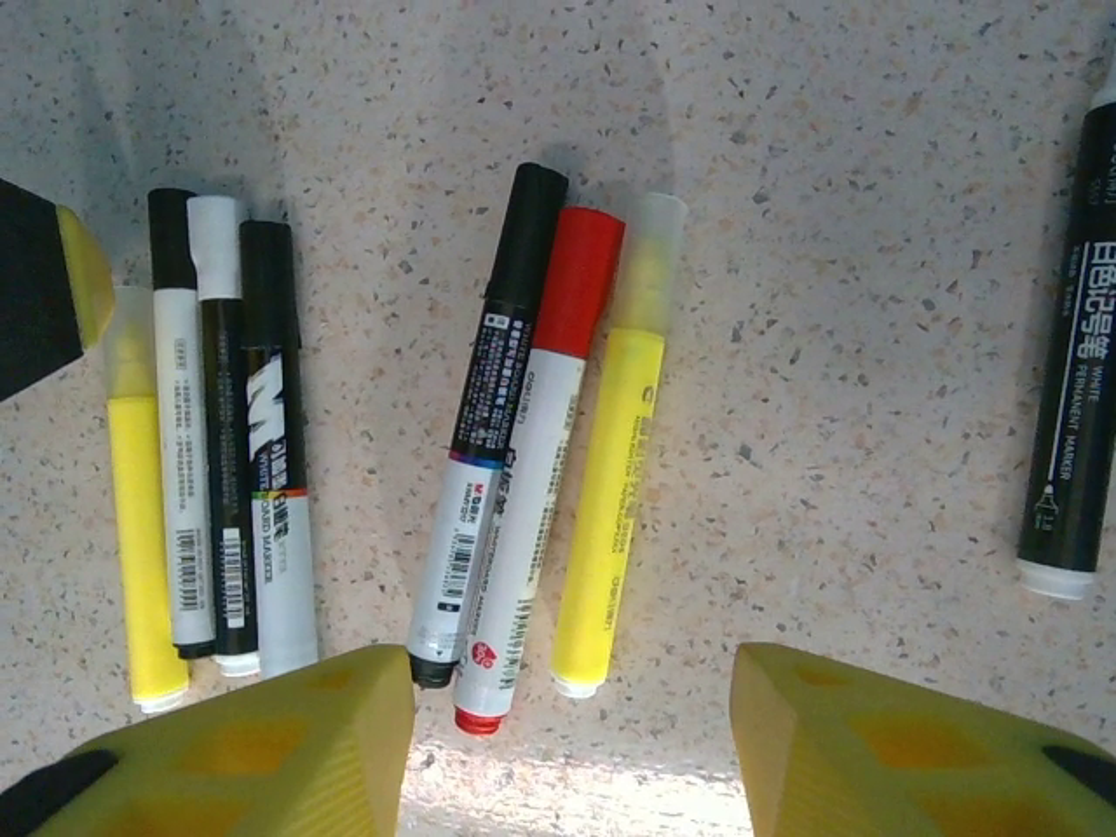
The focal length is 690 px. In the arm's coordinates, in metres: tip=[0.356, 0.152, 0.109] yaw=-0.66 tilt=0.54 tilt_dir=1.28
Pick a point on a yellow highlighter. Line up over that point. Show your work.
Yellow highlighter: pixel (653, 239)
Where the gripper would land: (643, 563)
Gap right in the picture ≈ 0.006 m
Gap up in the picture ≈ 0.086 m
Picture right, in the arm's axes = (cos(yaw), sin(yaw)) = (cos(-0.66), sin(-0.66)) = (0.790, -0.613)
Picture up, in the arm's axes = (-sin(yaw), cos(yaw)) = (0.613, 0.790)
Move = gap right * picture right + gap up * picture up = 0.006 * (0.790, -0.613) + 0.086 * (0.613, 0.790) = (0.057, 0.064) m
New position = tip + move = (0.356, 0.152) + (0.057, 0.064) = (0.413, 0.216) m
Distance to move = sqrt(0.057^2 + 0.064^2) = 0.086 m
Lined up to begin with (within 0.02 m)? 0.086 >= 0.02, so no
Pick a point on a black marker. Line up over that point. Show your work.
Black marker: pixel (215, 217)
Where the gripper would land: (643, 563)
Gap right in the picture ≈ -0.123 m
Gap up in the picture ≈ 0.102 m
Picture right, in the arm's axes = (cos(yaw), sin(yaw)) = (cos(-0.66), sin(-0.66)) = (0.790, -0.613)
Picture up, in the arm's axes = (-sin(yaw), cos(yaw)) = (0.613, 0.790)
Move = gap right * picture right + gap up * picture up = -0.123 * (0.790, -0.613) + 0.102 * (0.613, 0.790) = (-0.035, 0.156) m
New position = tip + move = (0.356, 0.152) + (-0.035, 0.156) = (0.321, 0.308) m
Distance to move = sqrt((-0.035)^2 + 0.156^2) = 0.160 m
Lined up to begin with (within 0.02 m)? 0.160 >= 0.02, so no
